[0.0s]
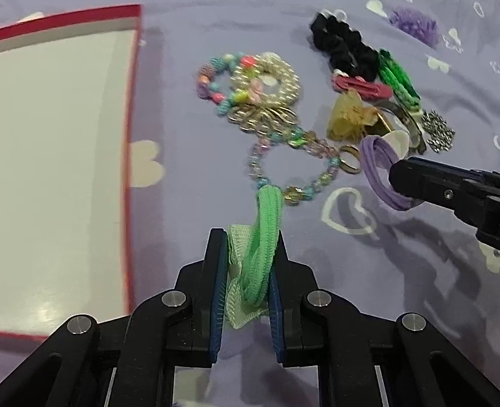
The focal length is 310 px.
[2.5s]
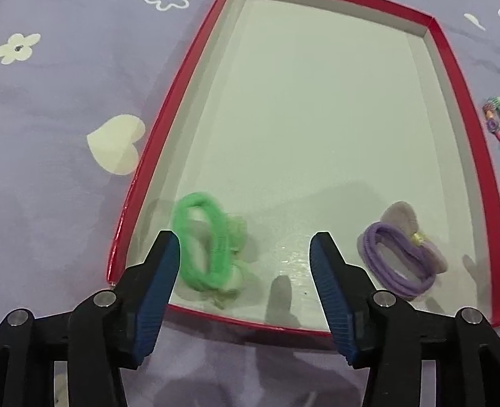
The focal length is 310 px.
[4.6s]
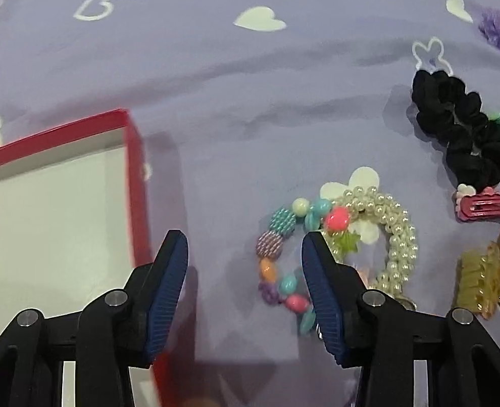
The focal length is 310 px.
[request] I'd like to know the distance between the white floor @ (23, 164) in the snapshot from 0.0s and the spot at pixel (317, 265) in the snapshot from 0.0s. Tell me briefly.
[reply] Somewhere around 207 millimeters.
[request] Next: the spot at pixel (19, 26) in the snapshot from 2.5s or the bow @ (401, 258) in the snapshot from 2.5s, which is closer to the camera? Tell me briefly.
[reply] The bow @ (401, 258) in the snapshot from 2.5s is the nearer one.
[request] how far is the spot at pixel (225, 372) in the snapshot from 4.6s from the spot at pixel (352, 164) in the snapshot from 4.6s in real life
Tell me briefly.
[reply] 129 millimeters or so.
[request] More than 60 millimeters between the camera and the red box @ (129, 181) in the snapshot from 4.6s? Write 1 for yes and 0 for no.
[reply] 1
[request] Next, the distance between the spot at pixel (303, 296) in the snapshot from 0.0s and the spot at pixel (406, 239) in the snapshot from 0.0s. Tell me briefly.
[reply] About 137 millimeters, straight-line.
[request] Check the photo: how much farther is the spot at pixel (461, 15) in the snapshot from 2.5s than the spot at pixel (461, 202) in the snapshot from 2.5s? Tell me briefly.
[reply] Around 93 millimeters deeper.
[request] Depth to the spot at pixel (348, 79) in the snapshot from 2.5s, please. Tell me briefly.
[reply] Estimated at 219 millimeters.
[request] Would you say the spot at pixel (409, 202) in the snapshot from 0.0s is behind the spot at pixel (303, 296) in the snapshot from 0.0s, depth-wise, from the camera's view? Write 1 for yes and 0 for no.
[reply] 1
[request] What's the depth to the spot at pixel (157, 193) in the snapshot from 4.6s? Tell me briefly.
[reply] Its depth is about 170 millimeters.
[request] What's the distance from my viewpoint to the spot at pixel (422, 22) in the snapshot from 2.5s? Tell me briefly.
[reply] Somewhere near 243 millimeters.
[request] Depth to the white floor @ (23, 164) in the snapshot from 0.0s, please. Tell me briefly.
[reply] About 178 millimeters.
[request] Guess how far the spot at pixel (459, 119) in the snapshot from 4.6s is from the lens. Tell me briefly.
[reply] 166 millimeters.
